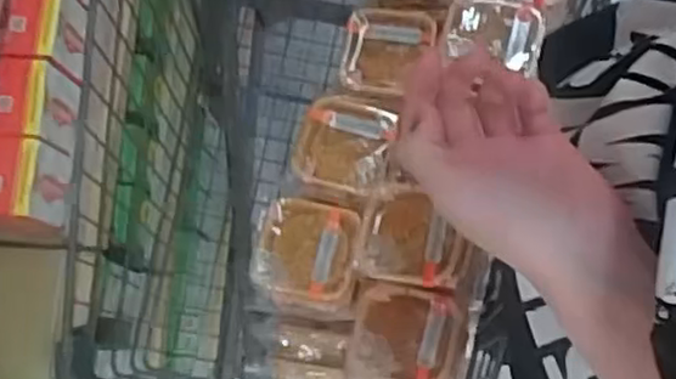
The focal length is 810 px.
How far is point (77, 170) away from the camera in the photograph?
732 millimetres

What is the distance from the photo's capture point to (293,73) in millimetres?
1021

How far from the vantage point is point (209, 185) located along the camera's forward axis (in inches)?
38.58

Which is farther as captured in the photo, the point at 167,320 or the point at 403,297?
the point at 167,320

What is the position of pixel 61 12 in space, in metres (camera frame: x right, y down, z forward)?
(-0.229, -0.147, 0.700)

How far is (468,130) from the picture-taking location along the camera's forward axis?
40.0 centimetres

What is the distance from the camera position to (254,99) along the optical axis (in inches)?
39.63

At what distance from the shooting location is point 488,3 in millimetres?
790

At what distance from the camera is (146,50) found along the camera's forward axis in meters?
0.909

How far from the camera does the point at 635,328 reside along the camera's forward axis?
12.76 inches

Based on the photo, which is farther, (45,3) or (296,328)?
(296,328)

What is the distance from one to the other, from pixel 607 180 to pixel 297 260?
0.431 meters

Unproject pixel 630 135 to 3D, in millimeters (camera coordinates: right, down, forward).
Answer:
(141, -26, 382)

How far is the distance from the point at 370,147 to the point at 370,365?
212mm

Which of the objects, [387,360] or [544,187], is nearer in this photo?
[544,187]

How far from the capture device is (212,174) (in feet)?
3.211

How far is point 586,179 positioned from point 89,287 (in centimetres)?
49.1

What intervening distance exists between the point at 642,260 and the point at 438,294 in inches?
16.46

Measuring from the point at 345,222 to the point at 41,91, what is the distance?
0.960ft

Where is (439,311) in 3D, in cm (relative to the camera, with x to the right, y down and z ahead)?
(9.5, 11.4, 74.7)

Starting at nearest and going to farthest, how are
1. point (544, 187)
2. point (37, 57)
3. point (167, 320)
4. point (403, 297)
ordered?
point (544, 187) < point (37, 57) < point (403, 297) < point (167, 320)

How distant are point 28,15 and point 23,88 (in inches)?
2.45

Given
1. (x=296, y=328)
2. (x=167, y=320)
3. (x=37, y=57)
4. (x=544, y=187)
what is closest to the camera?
(x=544, y=187)
